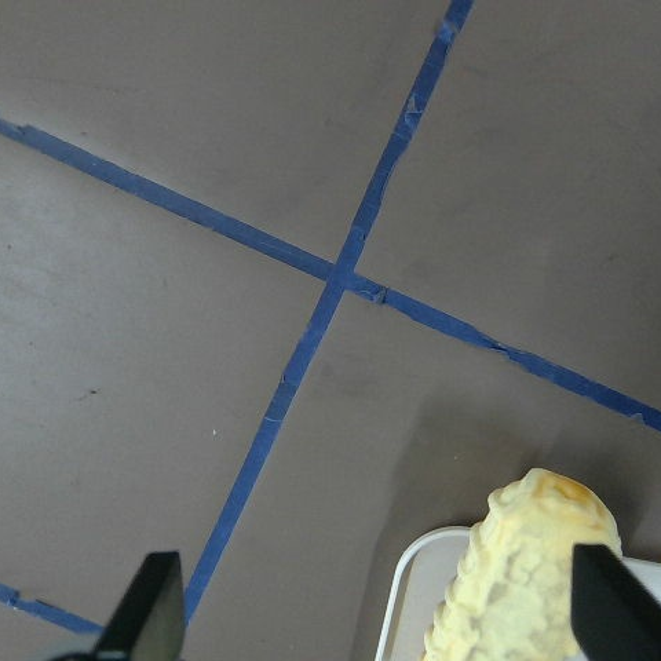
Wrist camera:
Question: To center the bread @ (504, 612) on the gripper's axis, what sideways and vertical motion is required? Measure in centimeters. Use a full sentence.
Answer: The in-plane displacement from the gripper axis to the bread @ (504, 612) amounts to 7.2cm to the right and 9.0cm down.

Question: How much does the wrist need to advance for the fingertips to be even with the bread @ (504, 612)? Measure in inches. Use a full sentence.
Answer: Depth-wise, along the approach, the bread @ (504, 612) lies in front of the fingers by 5.2in.

